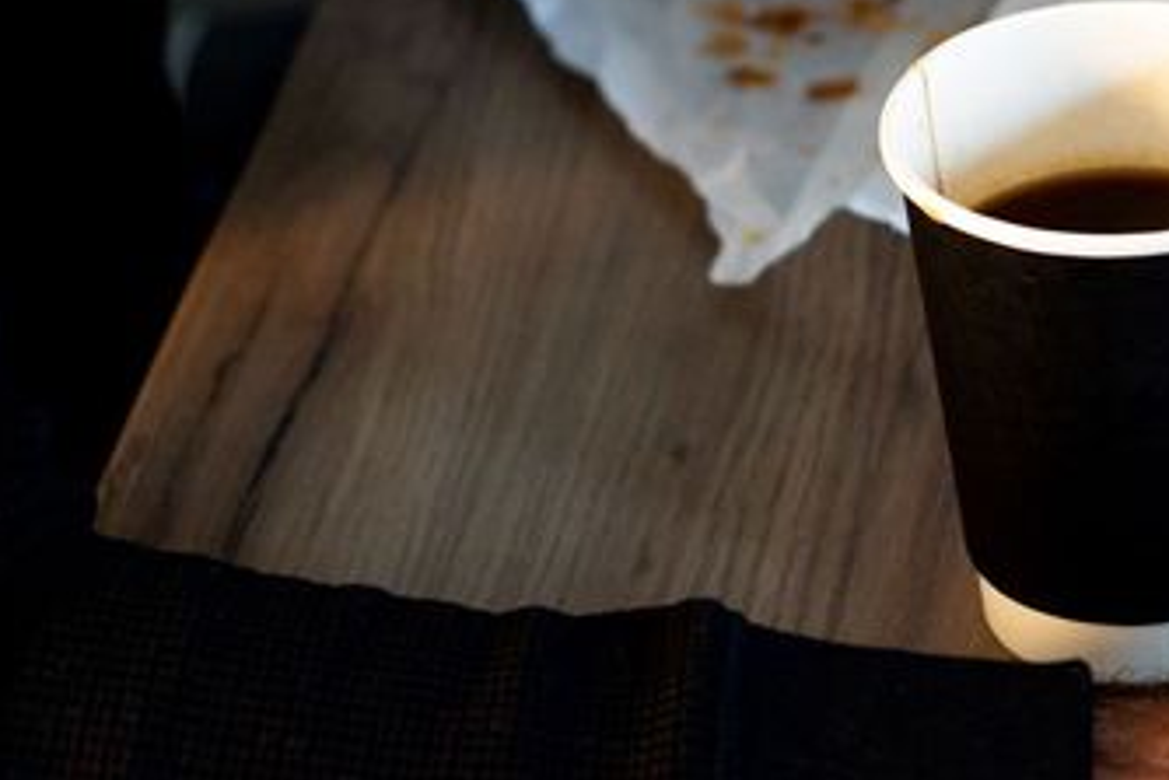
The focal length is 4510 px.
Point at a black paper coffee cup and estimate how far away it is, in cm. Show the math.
Position in the image: (1125, 323)
Opposite edges: (1111, 1), (1139, 680)
Apparent size = √((1139 - 1111)² + (680 - 1)²) = 680 px
Physical size ≈ 11.8 cm
Depth = focal length · physical size / apparent size = 4510 · 11.8 / 680 = 78.3 cm
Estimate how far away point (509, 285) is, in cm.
92.2
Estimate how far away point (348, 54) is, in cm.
99.5
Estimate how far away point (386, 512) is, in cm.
86.5
